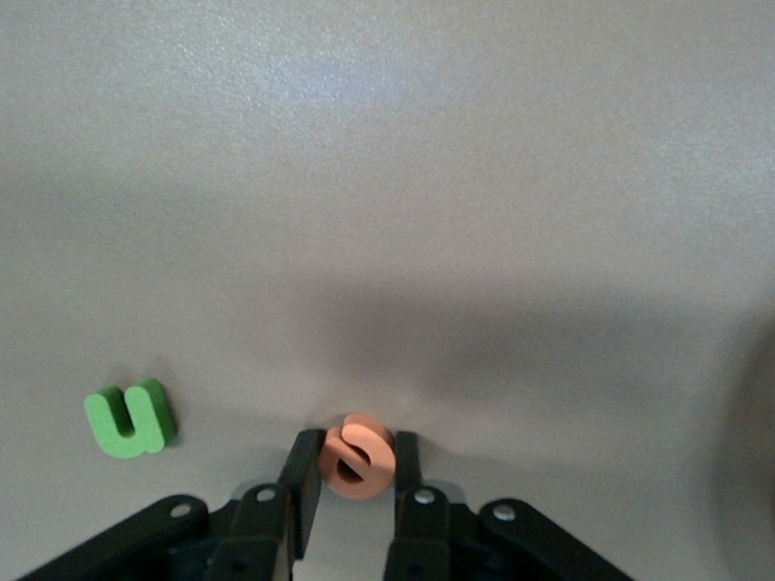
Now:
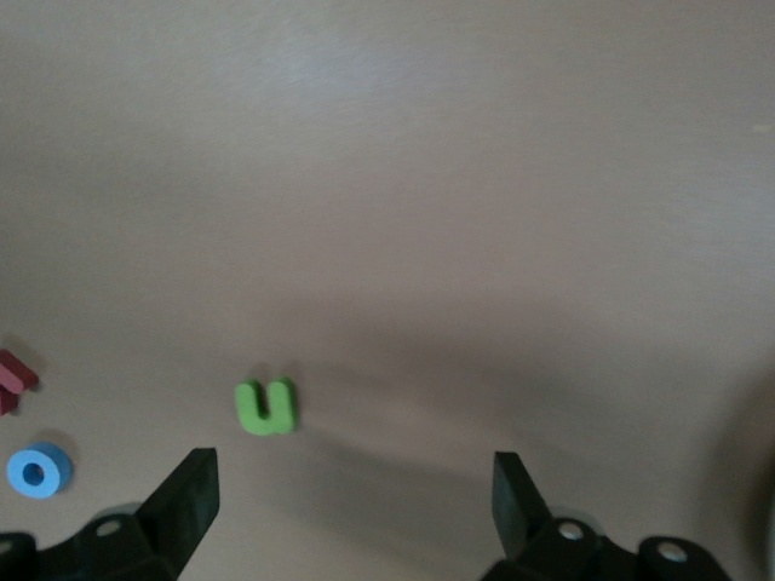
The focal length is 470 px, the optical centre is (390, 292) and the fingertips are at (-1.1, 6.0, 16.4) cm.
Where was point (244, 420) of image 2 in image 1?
[102, 441]
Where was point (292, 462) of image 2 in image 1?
[178, 487]
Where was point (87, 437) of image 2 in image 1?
out of view
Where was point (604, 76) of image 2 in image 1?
out of view
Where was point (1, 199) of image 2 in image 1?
out of view
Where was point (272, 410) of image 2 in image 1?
[135, 424]
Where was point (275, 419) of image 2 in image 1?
[140, 435]
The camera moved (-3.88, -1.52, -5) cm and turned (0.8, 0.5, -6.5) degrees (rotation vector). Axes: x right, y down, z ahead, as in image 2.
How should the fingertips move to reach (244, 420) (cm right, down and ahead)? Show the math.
Match in image 1: (102, 441)
Lens distortion: small
With the camera's turn undone = (102, 441) rotated by (-0.8, -0.5, 6.5) degrees = (80, 415)
Parallax in x = 80 − 244 = -164 px
Pixels from centre = 80 − 390 = -310 px
Depth = (focal length × move right − pixels from centre × move ahead) / parallax = (470 × (-3.88) − (-310) × (-5)) / (-164) = (-1823.6 − 1550) / (-164) = -3373.6 / (-164) = 20.6 cm
Right of the camera = (x − centre x) × depth / focal length = (244 − 390) × 20.6 / 470 = -6.4 cm
Down from the camera = (y − centre y) × depth / focal length = (420 − 292) × 20.6 / 470 = 5.6 cm
Offset = (right, down, depth) − fingertips = (-6.4, 5.6, 20.6) − (-1.1, 6.0, 16.4) = (-5.3, -0.4, 4.2) cm
Between the fingers? no
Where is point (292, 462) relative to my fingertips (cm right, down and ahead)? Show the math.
Match in image 1: (178, 487)
Lens distortion: small
With the camera's turn undone = (178, 487) rotated by (-0.8, -0.5, 6.5) degrees = (151, 470)
Parallax in x = 151 − 292 = -141 px
Pixels from centre = 151 − 390 = -239 px
Depth = (focal length × move right − pixels from centre × move ahead) / parallax = (470 × (-3.88) − (-239) × (-5)) / (-141) = (-1823.6 − 1195) / (-141) = -3018.6 / (-141) = 21.4 cm
Right of the camera = (x − centre x) × depth / focal length = (292 − 390) × 21.4 / 470 = -4.5 cm
Down from the camera = (y − centre y) × depth / focal length = (462 − 292) × 21.4 / 470 = 7.7 cm
Offset = (right, down, depth) − fingertips = (-4.5, 7.7, 21.4) − (-1.1, 6.0, 16.4) = (-3.4, 1.7, 5.0) cm
Between the fingers? no
